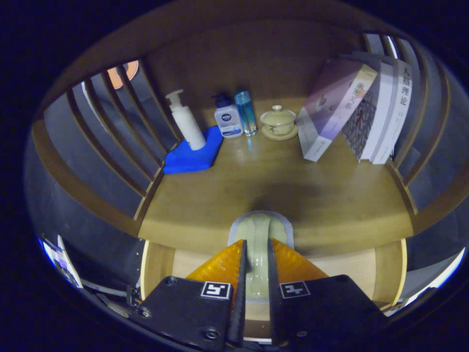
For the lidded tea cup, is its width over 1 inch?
Yep
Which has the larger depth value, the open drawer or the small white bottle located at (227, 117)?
The small white bottle
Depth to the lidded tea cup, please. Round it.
12 inches
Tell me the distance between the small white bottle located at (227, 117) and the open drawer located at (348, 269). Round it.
18 inches
